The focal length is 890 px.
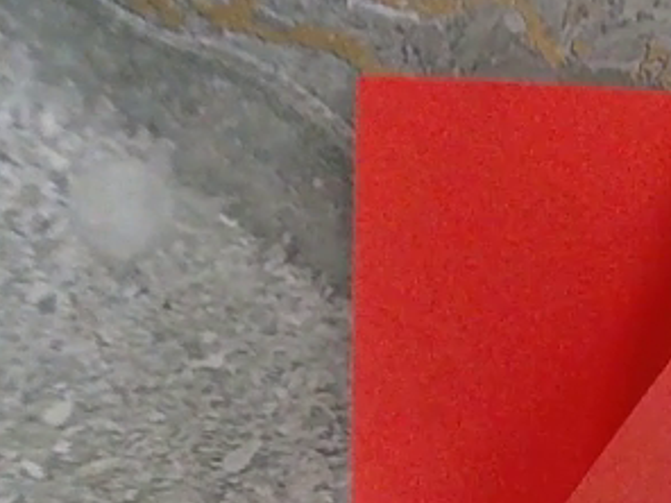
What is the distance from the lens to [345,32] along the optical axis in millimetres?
115

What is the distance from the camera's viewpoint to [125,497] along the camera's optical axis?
117 mm

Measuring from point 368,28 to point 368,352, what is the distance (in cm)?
4.1

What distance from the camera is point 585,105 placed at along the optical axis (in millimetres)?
114

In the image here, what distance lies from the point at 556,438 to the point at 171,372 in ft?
0.17

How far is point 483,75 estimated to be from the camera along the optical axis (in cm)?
11.5

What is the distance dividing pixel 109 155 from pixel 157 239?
0.44 inches

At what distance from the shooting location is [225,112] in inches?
4.52

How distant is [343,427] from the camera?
11.7cm

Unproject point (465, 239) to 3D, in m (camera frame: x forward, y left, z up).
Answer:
(0.114, -0.017, 0.002)

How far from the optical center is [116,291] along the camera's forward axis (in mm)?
116

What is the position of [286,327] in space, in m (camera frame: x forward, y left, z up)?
(0.116, 0.006, -0.010)

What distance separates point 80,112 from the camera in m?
0.12

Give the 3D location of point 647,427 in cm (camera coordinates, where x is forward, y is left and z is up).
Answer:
(9.6, -3.5, -2.0)

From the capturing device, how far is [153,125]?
115mm

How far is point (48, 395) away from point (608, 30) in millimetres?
85

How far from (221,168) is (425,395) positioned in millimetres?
38

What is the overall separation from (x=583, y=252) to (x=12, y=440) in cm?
7.6
